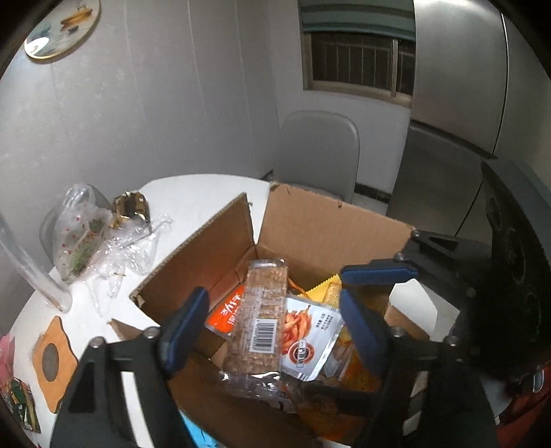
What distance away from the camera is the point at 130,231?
386 millimetres

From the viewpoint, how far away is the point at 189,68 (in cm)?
86.5

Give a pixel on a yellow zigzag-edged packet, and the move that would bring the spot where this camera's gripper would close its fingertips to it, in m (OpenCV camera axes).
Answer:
(322, 291), offset (0.046, 0.022, 0.063)

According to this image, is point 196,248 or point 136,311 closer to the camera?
point 196,248

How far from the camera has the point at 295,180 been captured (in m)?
1.082

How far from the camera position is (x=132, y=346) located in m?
0.060

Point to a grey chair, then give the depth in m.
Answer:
[317, 152], 0.935 m

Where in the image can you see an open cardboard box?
[310, 224]

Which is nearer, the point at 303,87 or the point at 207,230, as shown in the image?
the point at 207,230

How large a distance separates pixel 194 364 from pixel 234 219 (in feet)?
0.457

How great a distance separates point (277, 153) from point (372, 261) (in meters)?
1.004

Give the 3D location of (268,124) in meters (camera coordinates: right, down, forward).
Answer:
(-0.052, -0.949, 1.690)

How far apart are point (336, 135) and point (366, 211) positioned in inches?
32.06

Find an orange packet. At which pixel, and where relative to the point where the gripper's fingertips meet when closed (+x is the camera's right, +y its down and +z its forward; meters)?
(227, 314), offset (-0.047, 0.048, 0.069)

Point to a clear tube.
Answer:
[31,269]

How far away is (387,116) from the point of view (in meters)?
1.294

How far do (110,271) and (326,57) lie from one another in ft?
6.224

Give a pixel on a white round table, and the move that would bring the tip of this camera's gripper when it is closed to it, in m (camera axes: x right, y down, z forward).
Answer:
[193,200], offset (-0.212, -0.119, 0.387)

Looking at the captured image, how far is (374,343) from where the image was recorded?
75mm

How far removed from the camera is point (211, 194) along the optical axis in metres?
0.524

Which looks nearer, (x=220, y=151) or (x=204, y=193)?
(x=204, y=193)

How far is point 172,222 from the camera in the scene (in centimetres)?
46.0

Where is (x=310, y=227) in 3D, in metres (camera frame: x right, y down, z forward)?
(0.035, -0.005, 0.202)
